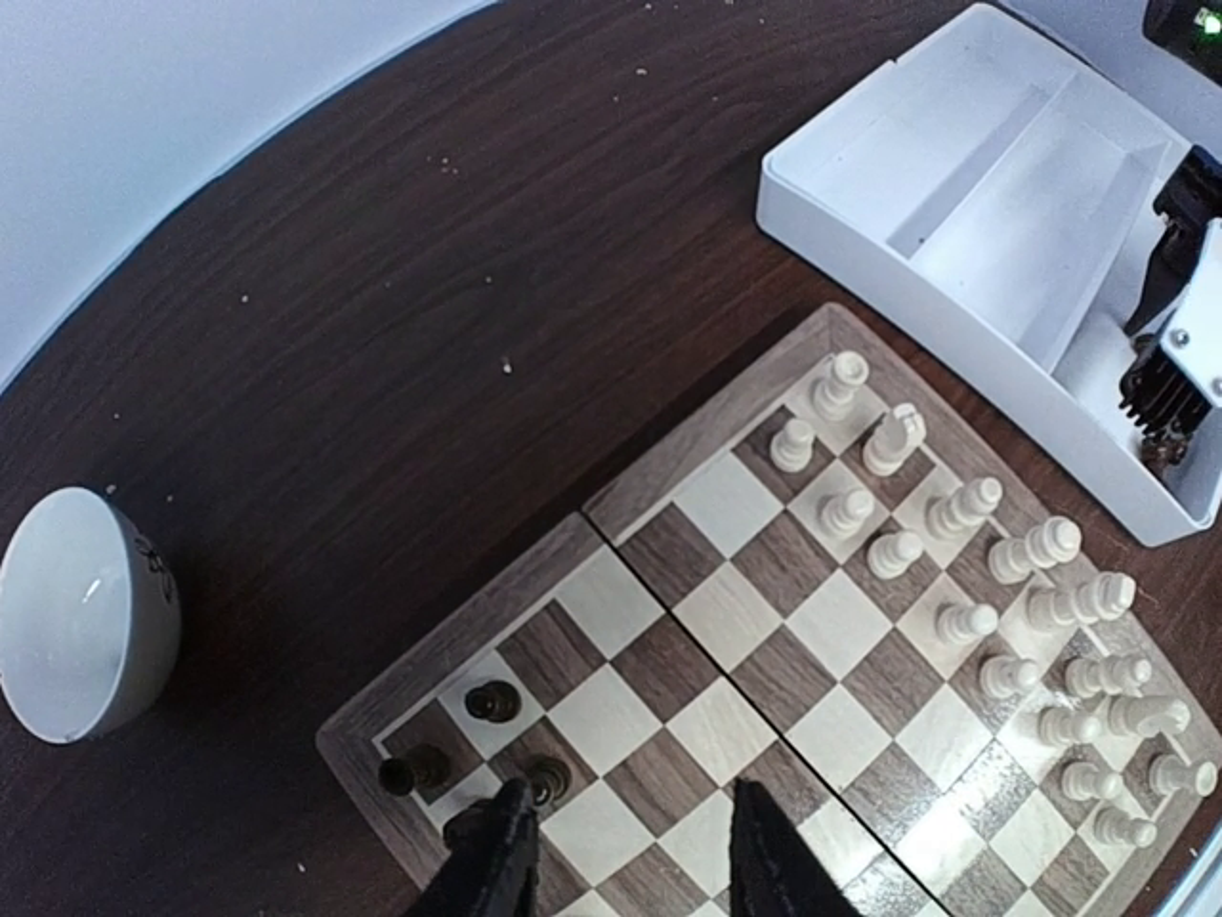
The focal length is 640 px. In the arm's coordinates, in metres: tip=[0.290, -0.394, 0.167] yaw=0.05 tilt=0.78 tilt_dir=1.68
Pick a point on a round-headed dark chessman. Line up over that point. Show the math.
Round-headed dark chessman: at (493, 702)
Spot straight below the gripper: (657, 754)
Error right in the image ≈ -0.053 m
Error up in the image ≈ 0.018 m
Image right, in the arm's axes = (cos(yaw), sin(yaw)) = (cos(0.05), sin(0.05)) = (0.999, 0.050)
Image up, in the arm's axes = (-sin(yaw), cos(yaw)) = (-0.050, 0.999)
Move = error right × image right + error up × image up = -0.053 × (0.999, 0.050) + 0.018 × (-0.050, 0.999) = (-0.054, 0.015) m
New position = tip + move = (0.290, -0.394) + (-0.054, 0.015) = (0.236, -0.379) m
Distance to move = √((-0.054)² + 0.015²) = 0.056 m
Lined up to begin with (within 0.02 m)? 0.056 ≥ 0.02, so no
